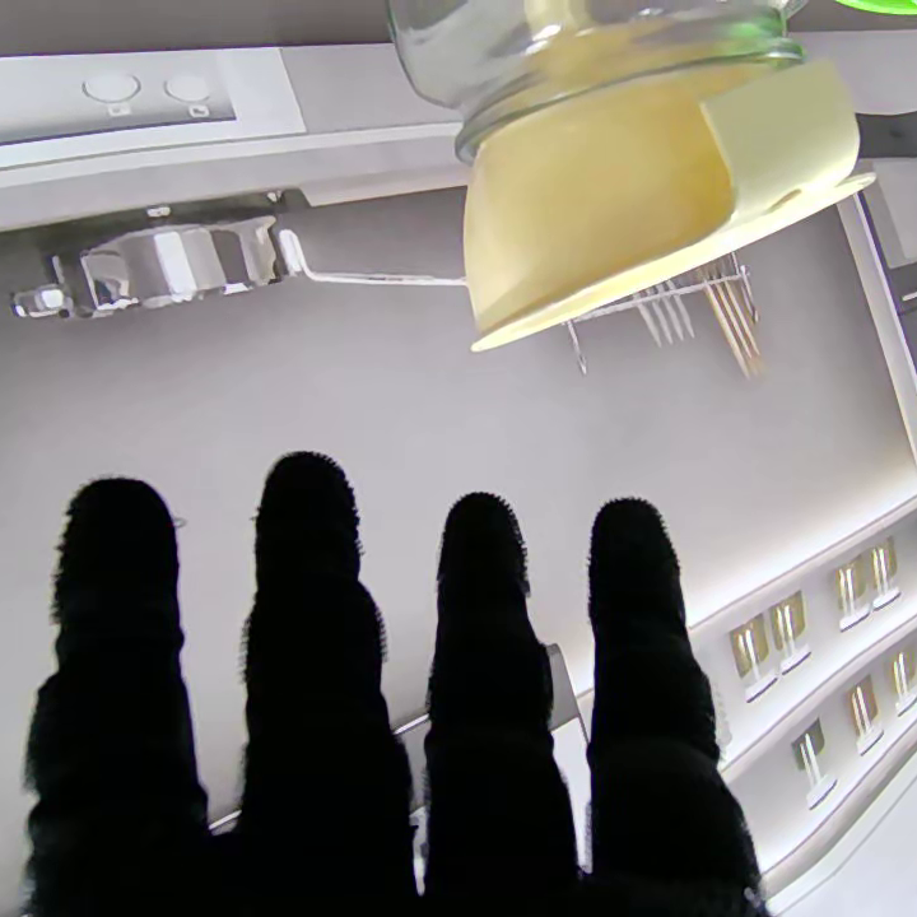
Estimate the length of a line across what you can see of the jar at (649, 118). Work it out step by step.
True size: about 8.4 cm
Endpoints: (471, 165), (832, 71)
Size in pixels = sqrt((832 - 471)^2 + (165 - 71)^2) = 373 px
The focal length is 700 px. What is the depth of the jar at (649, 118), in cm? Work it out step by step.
Distance from the camera = focal length * true size / size in pixels = 700 * 8.4 / 373 = 15.8 cm
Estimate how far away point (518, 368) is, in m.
0.494
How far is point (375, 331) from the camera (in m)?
0.453
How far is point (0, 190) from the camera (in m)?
0.375
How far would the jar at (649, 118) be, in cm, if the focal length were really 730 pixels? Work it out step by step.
Distance from the camera = focal length * true size / size in pixels = 730 * 8.4 / 373 = 16.4 cm
